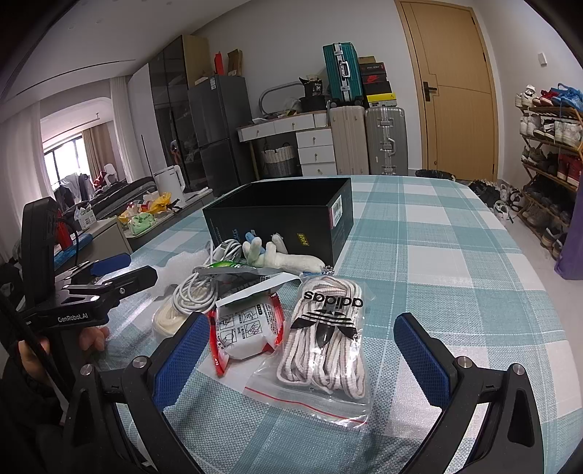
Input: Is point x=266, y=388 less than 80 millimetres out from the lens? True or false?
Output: false
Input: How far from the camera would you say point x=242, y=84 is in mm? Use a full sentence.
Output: From the viewpoint of this photo, point x=242, y=84 is 2016 millimetres away.
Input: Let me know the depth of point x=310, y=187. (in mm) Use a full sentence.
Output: Point x=310, y=187 has a depth from the camera of 321 millimetres.
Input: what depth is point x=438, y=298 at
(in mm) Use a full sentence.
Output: From where the picture was taken, point x=438, y=298 is about 179 millimetres away.
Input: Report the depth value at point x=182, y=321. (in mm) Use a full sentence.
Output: The depth of point x=182, y=321 is 174 millimetres.
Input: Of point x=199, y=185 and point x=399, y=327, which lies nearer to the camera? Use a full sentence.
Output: Of point x=199, y=185 and point x=399, y=327, nearest the camera position is point x=399, y=327.
